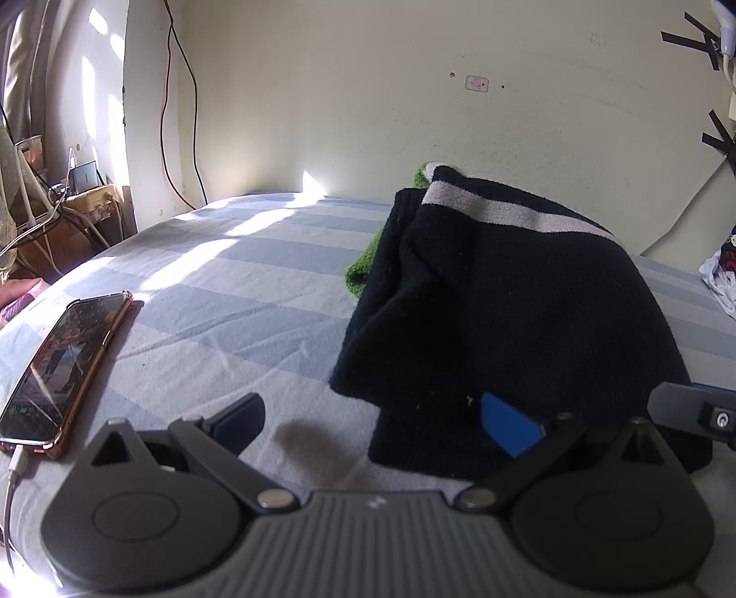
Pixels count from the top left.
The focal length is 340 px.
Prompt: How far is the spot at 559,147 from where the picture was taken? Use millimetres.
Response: 436 mm or so.

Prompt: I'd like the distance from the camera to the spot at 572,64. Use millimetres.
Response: 356 mm.

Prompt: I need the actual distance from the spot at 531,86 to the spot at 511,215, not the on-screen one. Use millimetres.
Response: 365 mm

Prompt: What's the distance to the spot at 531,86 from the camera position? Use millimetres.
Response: Approximately 399 mm.

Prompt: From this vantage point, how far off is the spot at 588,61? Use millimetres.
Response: The camera is 342 mm from the spot at 588,61.

